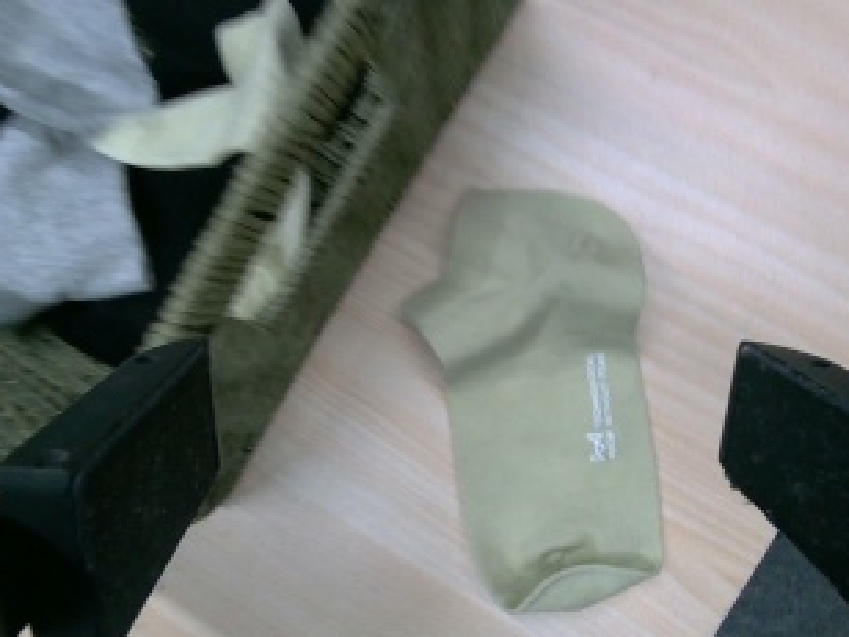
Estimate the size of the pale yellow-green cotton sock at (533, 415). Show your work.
Actual size ≈ 16.7 cm
Edges: (518, 192), (546, 610)
Apparent size = √((546 - 518)² + (610 - 192)²) = 419 px
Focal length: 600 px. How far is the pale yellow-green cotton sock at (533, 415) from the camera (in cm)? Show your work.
Distance = focal length · actual size / apparent size = 600 · 16.7 / 419 = 23.9 cm
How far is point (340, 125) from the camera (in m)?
0.249
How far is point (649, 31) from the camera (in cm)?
23.8
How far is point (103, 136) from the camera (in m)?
0.198
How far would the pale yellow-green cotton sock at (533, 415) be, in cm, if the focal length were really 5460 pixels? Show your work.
Distance = focal length · actual size / apparent size = 5460 · 16.7 / 419 = 217.6 cm
